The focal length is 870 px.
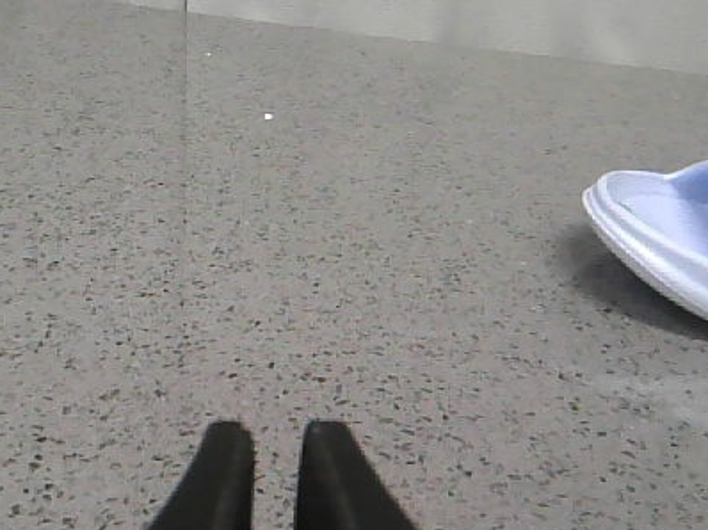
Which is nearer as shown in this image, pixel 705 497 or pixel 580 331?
pixel 705 497

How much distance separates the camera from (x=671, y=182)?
0.358m

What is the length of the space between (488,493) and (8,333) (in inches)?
5.62

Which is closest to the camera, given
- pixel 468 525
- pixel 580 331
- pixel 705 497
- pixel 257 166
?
pixel 468 525

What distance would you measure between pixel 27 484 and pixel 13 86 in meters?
0.290

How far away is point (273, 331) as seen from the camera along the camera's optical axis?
0.896ft

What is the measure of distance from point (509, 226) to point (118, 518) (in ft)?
0.704

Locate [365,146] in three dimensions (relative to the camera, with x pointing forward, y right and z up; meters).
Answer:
(0.424, 0.006, 0.057)

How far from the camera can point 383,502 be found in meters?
0.093

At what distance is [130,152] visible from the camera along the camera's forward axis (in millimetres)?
382

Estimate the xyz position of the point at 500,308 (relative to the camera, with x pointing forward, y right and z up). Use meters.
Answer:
(0.304, 0.049, -0.015)

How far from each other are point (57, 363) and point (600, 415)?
0.155 m

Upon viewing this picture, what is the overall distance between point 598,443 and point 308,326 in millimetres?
90

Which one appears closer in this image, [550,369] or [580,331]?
[550,369]

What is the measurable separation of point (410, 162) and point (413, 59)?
17.9 cm

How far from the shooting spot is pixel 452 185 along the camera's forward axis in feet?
1.289

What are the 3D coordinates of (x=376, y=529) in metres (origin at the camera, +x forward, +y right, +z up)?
(0.087, 0.002, -0.026)

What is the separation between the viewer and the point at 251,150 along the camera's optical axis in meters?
0.401

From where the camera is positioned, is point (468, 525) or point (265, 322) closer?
point (468, 525)

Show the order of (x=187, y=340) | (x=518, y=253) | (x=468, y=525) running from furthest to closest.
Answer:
1. (x=518, y=253)
2. (x=187, y=340)
3. (x=468, y=525)

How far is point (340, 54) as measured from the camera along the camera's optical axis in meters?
0.562

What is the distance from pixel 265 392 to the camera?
246 millimetres

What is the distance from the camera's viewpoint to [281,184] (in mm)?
372
